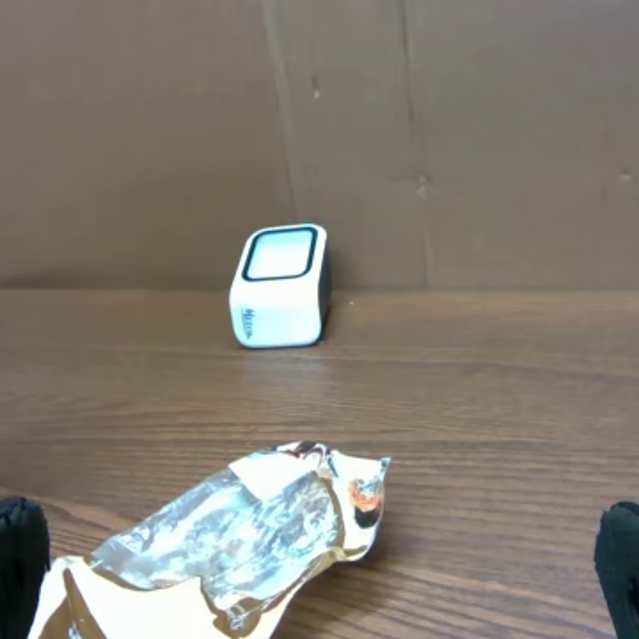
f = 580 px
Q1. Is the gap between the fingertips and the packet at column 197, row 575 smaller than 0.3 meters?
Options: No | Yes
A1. Yes

